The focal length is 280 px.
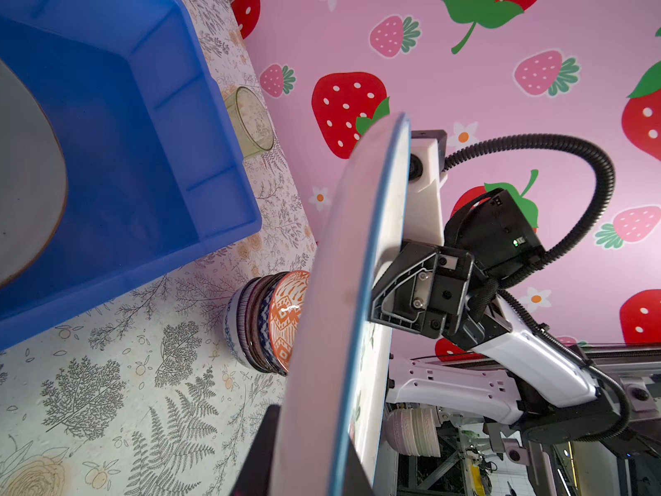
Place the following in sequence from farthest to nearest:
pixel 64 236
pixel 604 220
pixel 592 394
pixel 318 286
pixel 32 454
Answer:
pixel 604 220, pixel 592 394, pixel 64 236, pixel 32 454, pixel 318 286

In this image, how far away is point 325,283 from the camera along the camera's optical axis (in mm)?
67

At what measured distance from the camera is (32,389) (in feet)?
0.582

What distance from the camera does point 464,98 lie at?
606 millimetres

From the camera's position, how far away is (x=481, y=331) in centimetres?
33.5

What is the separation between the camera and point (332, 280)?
6.7 cm

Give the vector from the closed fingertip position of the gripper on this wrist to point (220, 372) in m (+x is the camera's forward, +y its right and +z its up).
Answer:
(0.248, -0.132, -0.096)

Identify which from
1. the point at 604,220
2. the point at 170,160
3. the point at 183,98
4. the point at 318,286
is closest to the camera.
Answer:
the point at 318,286

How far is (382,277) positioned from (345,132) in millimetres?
557

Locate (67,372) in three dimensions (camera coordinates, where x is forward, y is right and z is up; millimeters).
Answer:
(198, -211, -93)

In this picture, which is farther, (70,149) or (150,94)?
(150,94)

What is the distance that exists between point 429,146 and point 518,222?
0.121 metres

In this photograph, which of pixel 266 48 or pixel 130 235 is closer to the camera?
pixel 130 235

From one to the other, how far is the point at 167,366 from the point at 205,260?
131 millimetres

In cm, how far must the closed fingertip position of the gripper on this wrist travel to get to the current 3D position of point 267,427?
1.8

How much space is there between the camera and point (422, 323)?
22.6 centimetres

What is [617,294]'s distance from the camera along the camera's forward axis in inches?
25.09

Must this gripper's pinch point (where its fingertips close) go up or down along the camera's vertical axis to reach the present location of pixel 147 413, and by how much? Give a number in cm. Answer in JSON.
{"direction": "down", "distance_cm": 9.5}

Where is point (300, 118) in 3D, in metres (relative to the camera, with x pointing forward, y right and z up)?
(0.699, -0.079, 0.298)

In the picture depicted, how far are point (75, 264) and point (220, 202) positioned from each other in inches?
5.96

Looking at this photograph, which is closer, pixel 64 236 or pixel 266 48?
pixel 64 236

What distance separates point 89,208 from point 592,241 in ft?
2.765

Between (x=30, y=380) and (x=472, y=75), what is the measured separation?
761mm

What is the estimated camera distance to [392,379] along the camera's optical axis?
18.31 inches

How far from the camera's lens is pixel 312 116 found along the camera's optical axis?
69.0 centimetres

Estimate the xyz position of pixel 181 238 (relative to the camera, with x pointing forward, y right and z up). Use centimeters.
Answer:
(32.4, -18.3, 1.0)

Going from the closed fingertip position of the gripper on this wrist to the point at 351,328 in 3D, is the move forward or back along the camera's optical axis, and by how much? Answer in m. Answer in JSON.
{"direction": "back", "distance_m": 0.030}
